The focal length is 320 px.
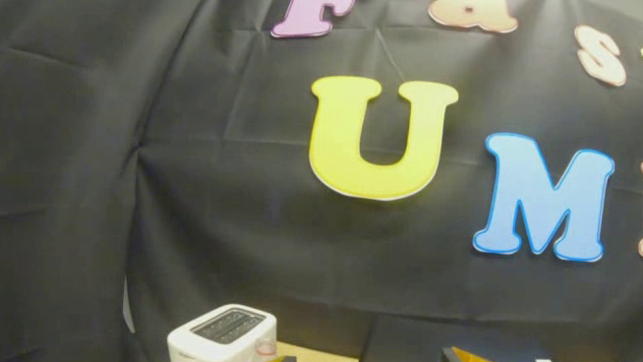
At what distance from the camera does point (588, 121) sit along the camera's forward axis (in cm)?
57.2

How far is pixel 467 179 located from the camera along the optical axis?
0.646m

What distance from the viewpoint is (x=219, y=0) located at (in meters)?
0.912

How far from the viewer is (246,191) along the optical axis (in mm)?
770

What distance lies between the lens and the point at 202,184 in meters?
0.798

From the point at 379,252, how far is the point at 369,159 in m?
0.245

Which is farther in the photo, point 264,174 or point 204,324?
point 264,174

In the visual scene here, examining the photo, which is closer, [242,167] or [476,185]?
[476,185]

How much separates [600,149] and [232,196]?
0.955 metres

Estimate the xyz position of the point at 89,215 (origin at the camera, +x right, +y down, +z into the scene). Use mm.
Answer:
(-588, 73, 631)

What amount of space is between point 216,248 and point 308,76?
56.2cm

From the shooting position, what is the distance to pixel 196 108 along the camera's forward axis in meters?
0.832

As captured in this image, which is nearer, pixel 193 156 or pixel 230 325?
pixel 230 325

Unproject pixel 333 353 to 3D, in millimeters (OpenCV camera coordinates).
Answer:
(21, 505, 702)

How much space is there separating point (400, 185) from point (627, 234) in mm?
628

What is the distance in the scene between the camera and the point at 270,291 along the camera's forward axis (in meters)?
0.740

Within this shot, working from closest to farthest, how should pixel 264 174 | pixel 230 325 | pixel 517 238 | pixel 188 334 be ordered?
pixel 188 334 → pixel 230 325 → pixel 517 238 → pixel 264 174

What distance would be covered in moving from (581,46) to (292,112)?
85.1 cm

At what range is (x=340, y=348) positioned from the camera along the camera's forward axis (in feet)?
2.290

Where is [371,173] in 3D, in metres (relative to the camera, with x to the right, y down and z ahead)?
(0.111, -0.020, 0.699)

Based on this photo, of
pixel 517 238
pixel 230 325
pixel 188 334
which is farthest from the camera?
pixel 517 238

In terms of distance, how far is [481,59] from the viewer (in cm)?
67.2

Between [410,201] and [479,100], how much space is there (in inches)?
12.84
